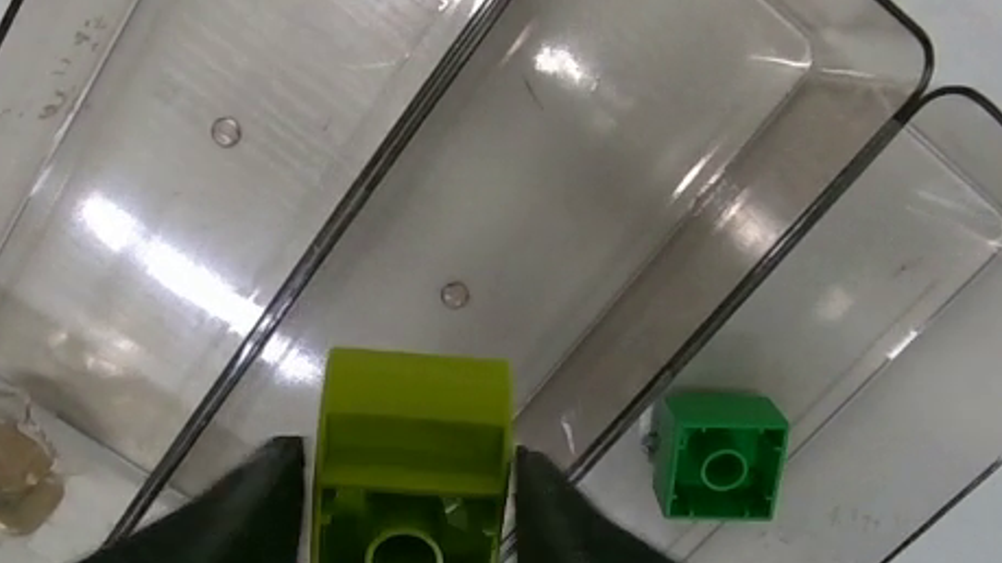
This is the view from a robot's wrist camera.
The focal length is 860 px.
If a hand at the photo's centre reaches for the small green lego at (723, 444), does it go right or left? Right.
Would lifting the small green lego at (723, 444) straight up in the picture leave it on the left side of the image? No.
